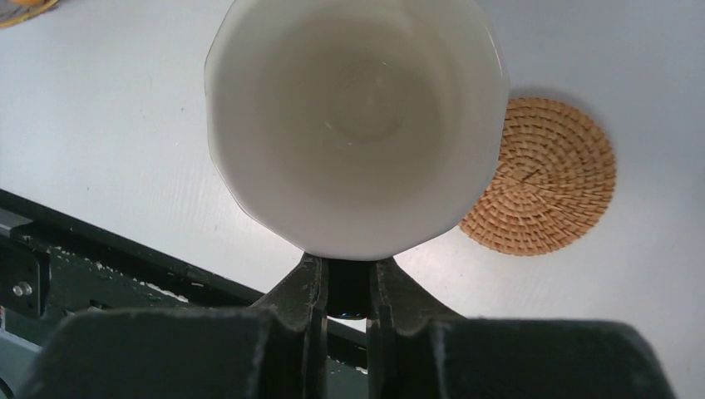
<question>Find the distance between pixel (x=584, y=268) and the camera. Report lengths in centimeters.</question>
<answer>23 centimeters.</answer>
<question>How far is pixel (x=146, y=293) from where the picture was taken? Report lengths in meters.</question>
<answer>0.31 meters.</answer>
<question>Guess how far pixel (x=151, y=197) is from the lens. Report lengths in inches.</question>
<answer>11 inches.</answer>
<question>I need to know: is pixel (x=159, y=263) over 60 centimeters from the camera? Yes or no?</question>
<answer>No.</answer>
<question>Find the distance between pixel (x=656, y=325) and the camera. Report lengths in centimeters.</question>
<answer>23 centimeters.</answer>
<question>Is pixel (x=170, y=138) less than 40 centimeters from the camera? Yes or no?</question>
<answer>Yes.</answer>
